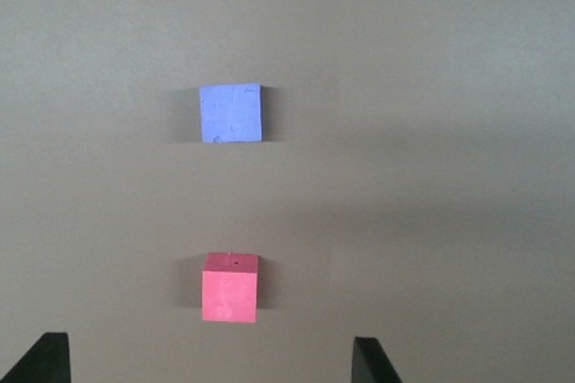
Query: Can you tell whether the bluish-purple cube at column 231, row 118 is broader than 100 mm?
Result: no
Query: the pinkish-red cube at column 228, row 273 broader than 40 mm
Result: yes
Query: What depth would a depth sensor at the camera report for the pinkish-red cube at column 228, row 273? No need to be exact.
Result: about 529 mm
